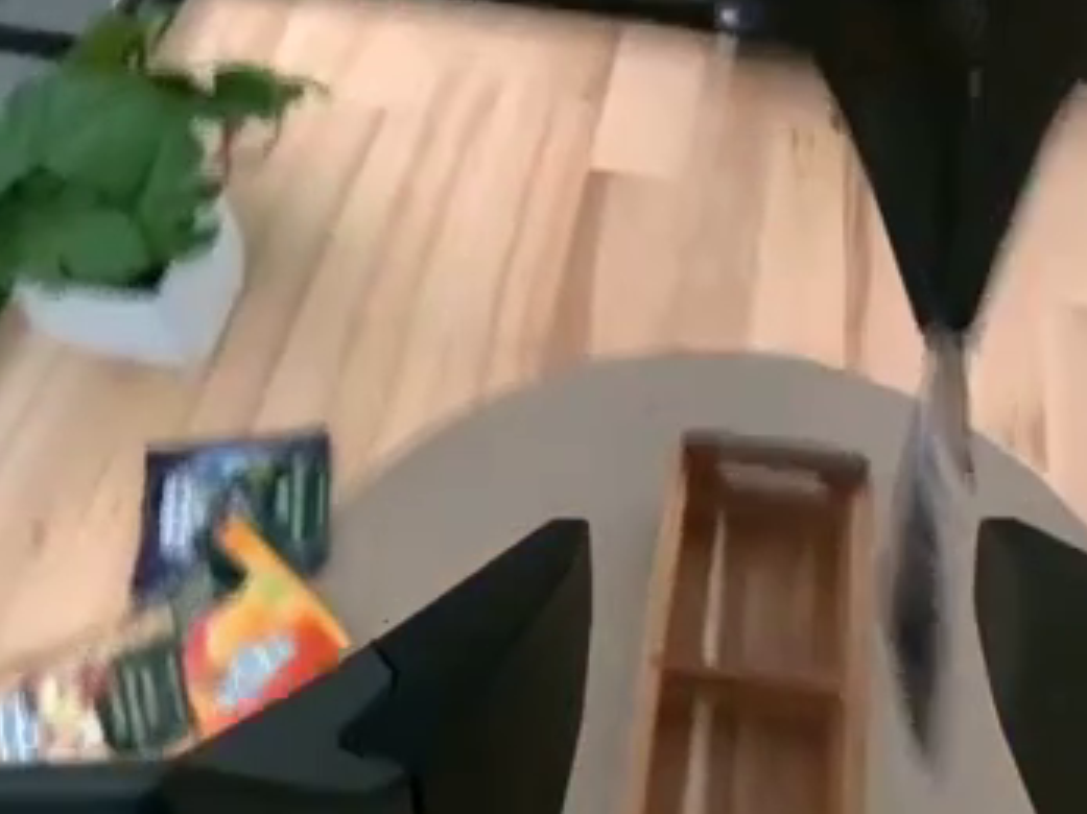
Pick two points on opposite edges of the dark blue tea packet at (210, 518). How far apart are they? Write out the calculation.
Real span ≈ 7.5 cm
Edges: (141, 526), (331, 505)
Span in pixels = sqrt((331 - 141)^2 + (526 - 505)^2) = 191 px
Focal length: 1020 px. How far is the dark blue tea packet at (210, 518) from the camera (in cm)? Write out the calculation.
Distance from the camera = focal length * real span / span in pixels = 1020 * 7.5 / 191 = 40.1 cm
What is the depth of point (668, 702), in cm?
38.0
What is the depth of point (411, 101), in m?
0.541
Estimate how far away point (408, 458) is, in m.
0.433
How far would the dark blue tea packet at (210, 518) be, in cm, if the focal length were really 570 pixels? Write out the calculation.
Distance from the camera = focal length * real span / span in pixels = 570 * 7.5 / 191 = 22.4 cm
